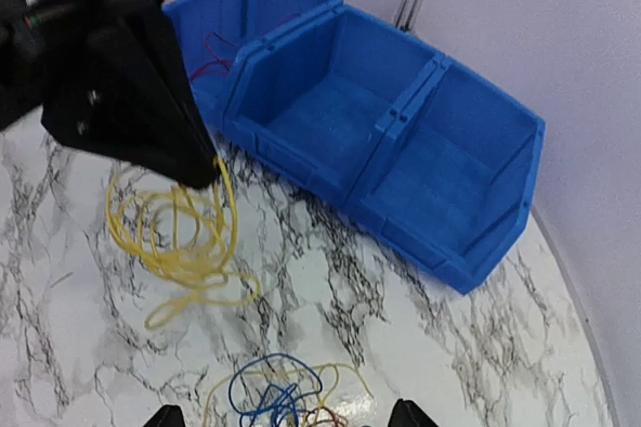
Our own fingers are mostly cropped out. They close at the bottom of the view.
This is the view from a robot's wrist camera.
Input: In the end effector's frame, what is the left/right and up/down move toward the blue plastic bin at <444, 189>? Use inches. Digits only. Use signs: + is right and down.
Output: (7.8, 2.0)
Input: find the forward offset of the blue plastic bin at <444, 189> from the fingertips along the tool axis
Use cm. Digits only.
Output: 35.2
